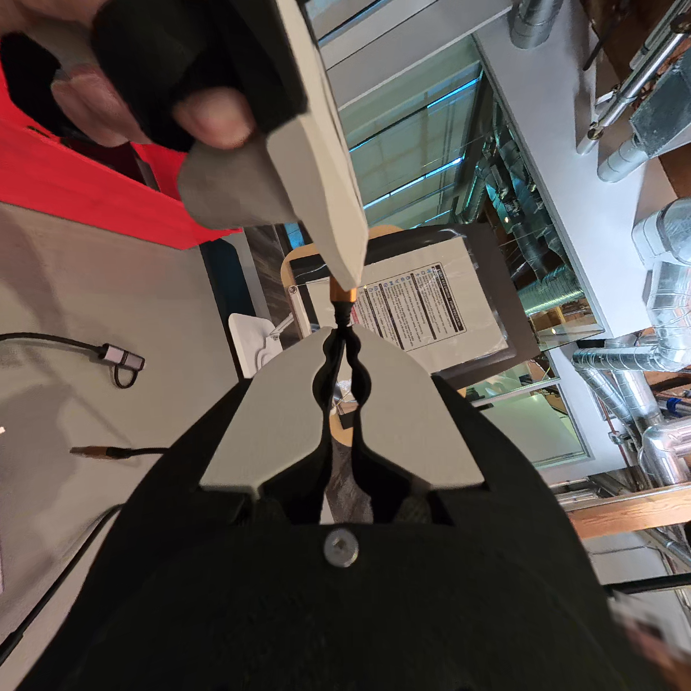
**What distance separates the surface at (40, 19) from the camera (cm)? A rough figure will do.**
9

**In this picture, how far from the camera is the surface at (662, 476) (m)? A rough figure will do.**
2.42

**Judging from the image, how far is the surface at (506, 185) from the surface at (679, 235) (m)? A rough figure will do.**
2.21

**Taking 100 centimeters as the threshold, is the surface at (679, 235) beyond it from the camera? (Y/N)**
Y

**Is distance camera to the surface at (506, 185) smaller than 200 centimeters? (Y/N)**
N

